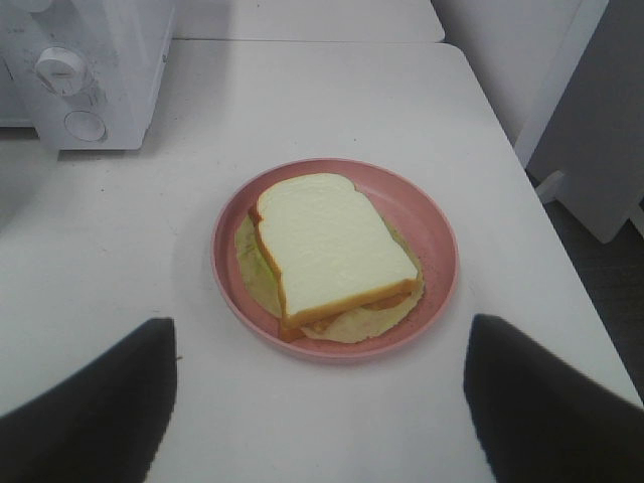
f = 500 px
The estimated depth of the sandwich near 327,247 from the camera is 39.2 cm.
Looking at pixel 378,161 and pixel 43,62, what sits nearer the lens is pixel 43,62.
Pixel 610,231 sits 126.7 cm from the camera.
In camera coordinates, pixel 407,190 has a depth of 47.1 cm.
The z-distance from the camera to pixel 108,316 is 39.9 cm.
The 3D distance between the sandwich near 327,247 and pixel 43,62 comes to 27.4 cm.
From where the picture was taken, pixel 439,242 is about 44.1 cm away.
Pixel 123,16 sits 44.5 cm from the camera.
